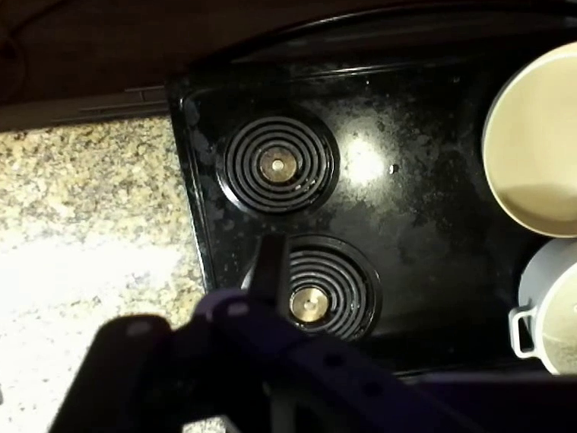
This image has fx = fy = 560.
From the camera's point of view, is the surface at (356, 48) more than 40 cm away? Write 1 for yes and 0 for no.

1

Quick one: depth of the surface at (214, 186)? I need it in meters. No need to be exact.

0.86

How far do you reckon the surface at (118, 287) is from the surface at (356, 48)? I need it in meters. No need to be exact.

0.55

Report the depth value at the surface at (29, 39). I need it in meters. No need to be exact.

1.63

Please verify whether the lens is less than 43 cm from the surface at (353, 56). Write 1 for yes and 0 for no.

0

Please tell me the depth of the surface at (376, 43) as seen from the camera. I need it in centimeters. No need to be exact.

82

